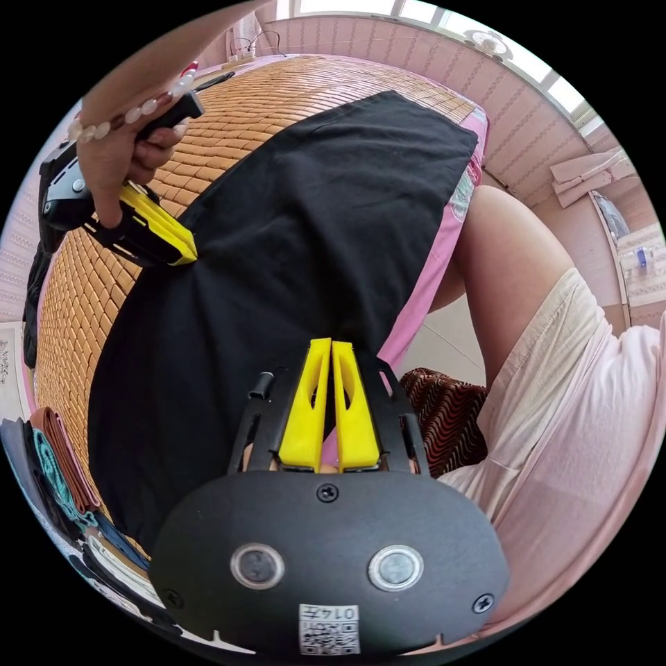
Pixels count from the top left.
est. distance the surface at (288, 224) to the surface at (162, 356)	18.5 cm.
point-to-point distance the surface at (481, 192)–the surface at (440, 319)	58.5 cm.
depth reading for the surface at (440, 319)	76.4 cm.
farther from lens, the surface at (349, 438) or the surface at (425, 191)	The surface at (425, 191).
depth at the surface at (498, 340)	21.8 cm.
range to the surface at (162, 356)	14.9 cm.
spatial distance the surface at (498, 340) to the surface at (425, 191)	22.1 cm.
range to the surface at (481, 192)	23.9 cm.
